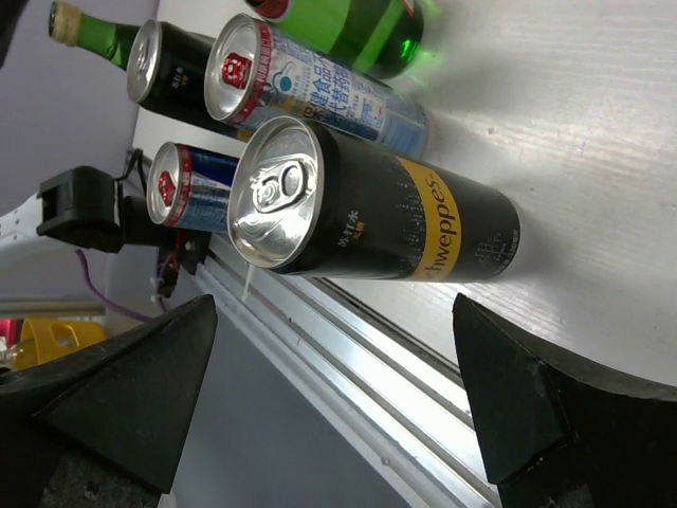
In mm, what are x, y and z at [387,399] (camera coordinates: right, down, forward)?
(28, 101, 284)

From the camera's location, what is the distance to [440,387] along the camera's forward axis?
0.256 m

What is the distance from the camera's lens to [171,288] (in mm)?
559

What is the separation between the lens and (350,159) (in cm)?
13.4

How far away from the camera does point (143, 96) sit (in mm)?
254

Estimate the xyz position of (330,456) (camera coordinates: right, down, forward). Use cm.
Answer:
(-1.3, 16.0, 32.2)

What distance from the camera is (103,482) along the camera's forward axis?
8.2 centimetres

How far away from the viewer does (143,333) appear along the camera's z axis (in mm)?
101

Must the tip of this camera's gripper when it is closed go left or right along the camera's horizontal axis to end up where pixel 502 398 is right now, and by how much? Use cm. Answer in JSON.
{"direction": "right", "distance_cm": 4.2}

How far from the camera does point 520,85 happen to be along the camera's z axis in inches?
8.98

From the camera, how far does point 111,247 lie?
1.597ft

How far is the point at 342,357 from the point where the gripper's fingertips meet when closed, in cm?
18.0

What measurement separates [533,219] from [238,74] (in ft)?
0.546

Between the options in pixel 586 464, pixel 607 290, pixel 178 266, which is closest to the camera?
pixel 586 464

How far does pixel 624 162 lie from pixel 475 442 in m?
0.167

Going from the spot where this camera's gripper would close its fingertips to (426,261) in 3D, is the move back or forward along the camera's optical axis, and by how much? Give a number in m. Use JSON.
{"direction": "forward", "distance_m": 0.022}

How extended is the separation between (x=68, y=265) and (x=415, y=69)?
0.775 m

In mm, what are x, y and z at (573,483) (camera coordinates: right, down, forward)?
(39, 40, 71)

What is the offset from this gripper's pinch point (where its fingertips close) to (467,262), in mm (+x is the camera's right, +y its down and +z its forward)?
(61, -13, 42)

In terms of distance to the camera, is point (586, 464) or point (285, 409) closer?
point (586, 464)

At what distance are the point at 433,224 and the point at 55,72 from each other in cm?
76.3

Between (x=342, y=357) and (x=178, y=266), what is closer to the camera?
(x=342, y=357)

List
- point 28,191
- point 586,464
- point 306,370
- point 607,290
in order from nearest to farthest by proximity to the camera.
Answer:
point 586,464
point 607,290
point 306,370
point 28,191

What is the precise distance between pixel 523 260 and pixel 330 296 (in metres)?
0.157

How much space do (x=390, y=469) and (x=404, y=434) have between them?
0.028 metres

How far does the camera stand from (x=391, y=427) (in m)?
0.280

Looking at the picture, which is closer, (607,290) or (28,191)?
(607,290)
